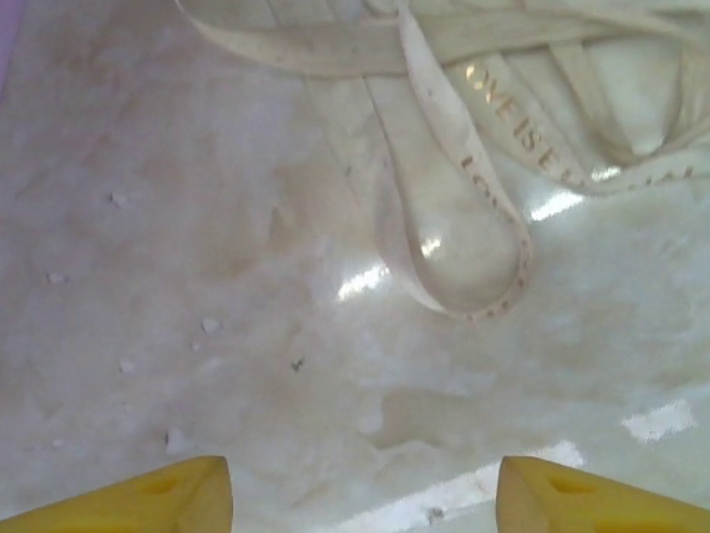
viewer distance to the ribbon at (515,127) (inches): 9.1
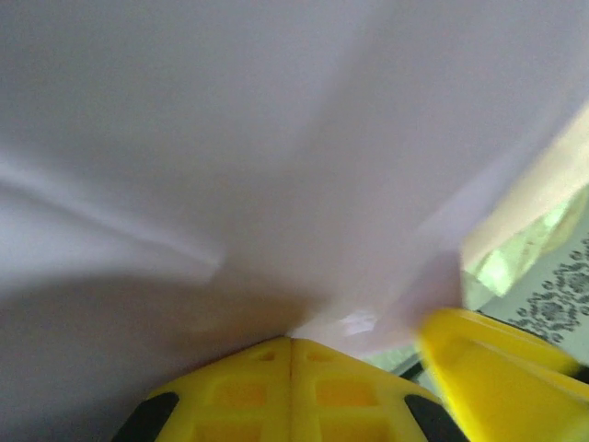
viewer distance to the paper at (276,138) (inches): 2.5
